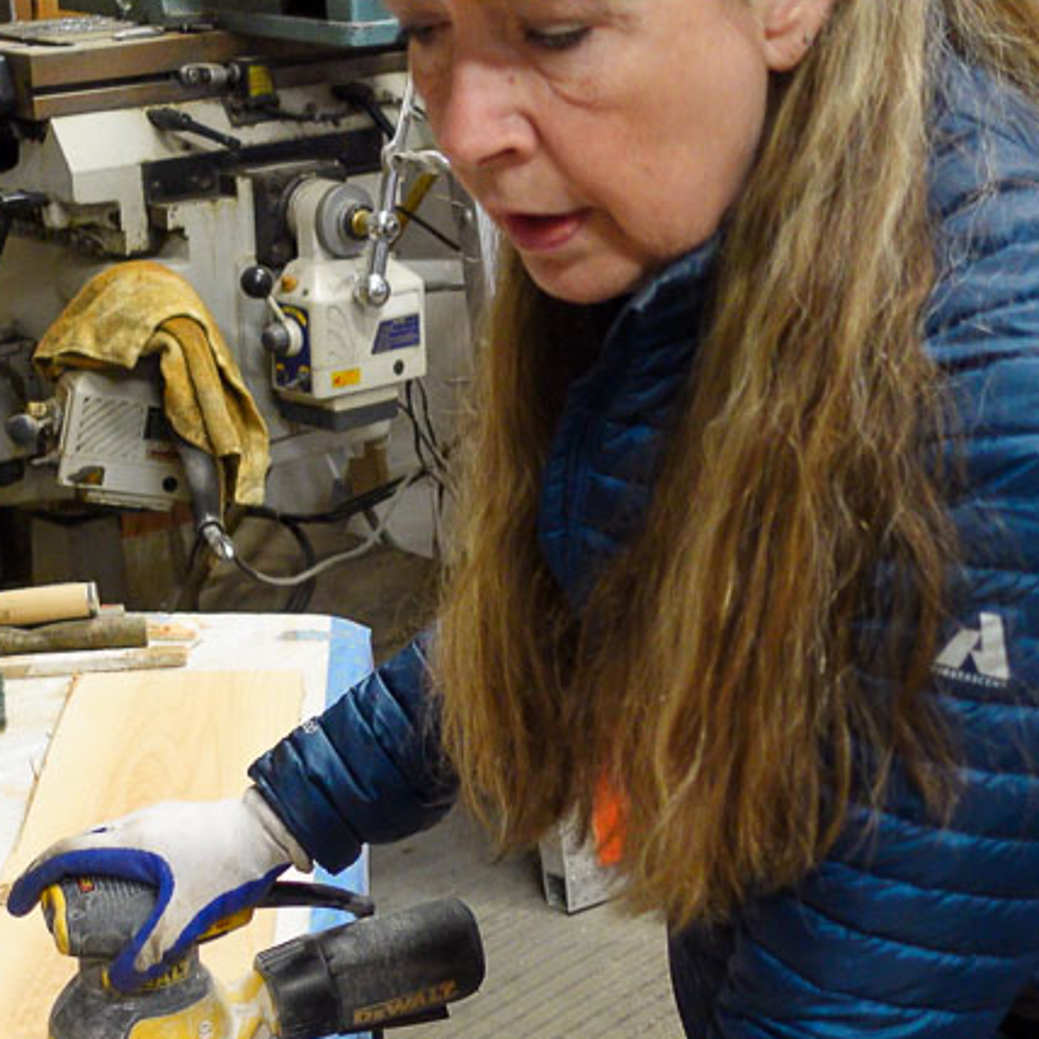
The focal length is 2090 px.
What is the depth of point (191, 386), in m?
2.441
